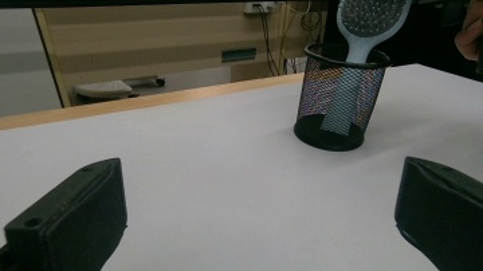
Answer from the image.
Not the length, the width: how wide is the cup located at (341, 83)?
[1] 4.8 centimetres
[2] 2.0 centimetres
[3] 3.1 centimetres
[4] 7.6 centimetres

[4] 7.6 centimetres

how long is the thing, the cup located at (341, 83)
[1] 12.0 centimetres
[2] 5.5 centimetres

[1] 12.0 centimetres

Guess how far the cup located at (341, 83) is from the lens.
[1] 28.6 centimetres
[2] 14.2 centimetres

[1] 28.6 centimetres

